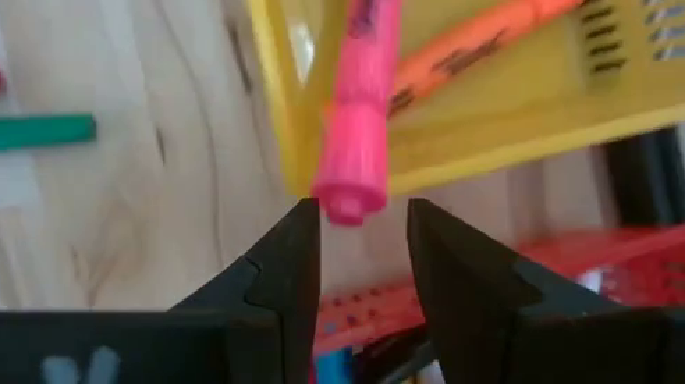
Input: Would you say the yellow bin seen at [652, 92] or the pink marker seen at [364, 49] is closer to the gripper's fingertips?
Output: pink marker
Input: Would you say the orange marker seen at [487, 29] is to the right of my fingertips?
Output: Yes
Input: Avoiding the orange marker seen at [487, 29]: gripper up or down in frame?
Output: down
